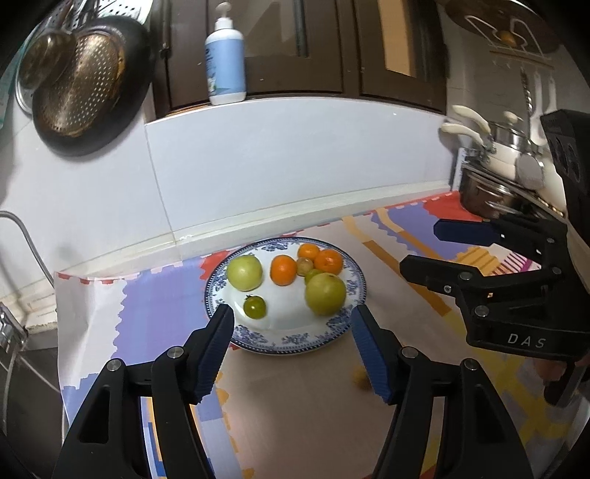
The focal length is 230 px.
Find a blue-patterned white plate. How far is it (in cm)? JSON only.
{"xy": [295, 342], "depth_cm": 22.7}
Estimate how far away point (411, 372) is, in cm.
6.1
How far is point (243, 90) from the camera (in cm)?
28.3
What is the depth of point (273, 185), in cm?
37.1
